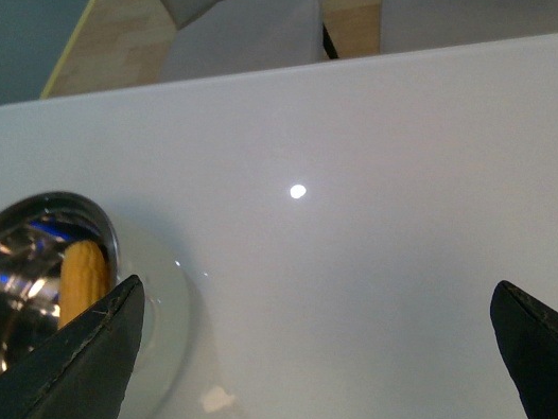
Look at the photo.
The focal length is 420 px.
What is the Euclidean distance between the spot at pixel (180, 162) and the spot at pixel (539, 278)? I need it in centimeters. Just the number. 44.8
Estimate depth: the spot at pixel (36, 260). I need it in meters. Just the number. 0.458
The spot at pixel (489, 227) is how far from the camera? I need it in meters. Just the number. 0.416
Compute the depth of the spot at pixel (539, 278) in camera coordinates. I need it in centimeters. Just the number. 38.0
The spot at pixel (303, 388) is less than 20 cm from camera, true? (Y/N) N
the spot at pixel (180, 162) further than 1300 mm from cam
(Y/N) N
